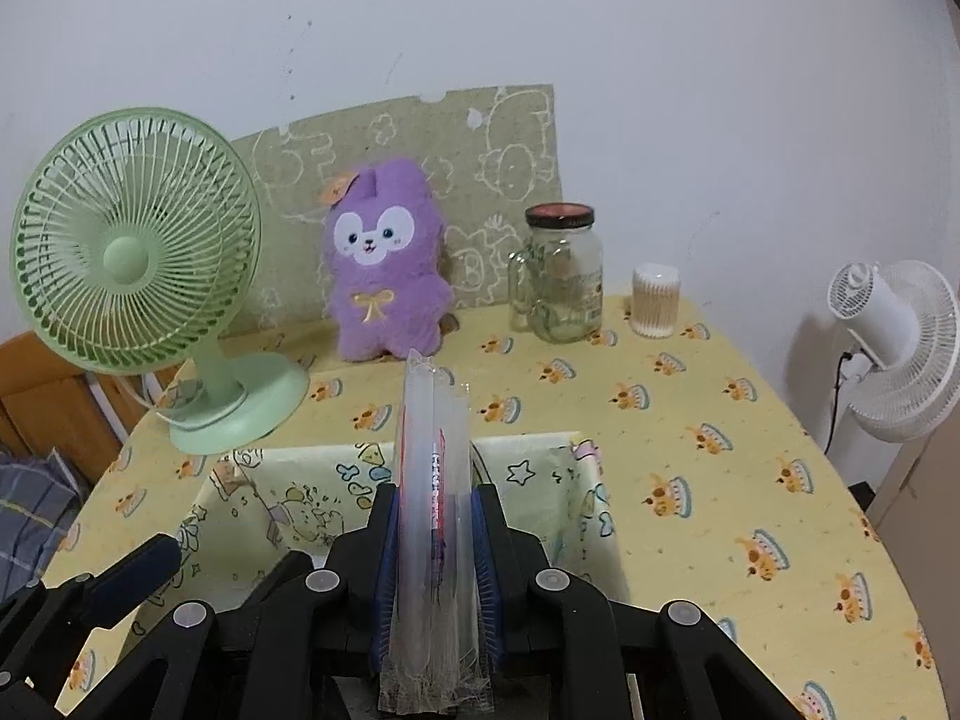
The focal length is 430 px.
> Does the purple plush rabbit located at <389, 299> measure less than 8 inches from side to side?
Yes.
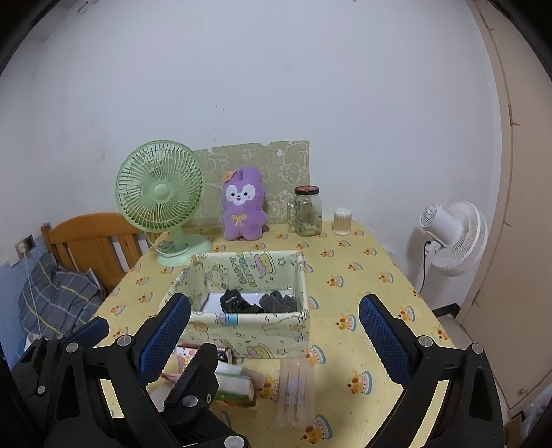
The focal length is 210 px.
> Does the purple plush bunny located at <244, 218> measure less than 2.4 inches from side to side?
No.
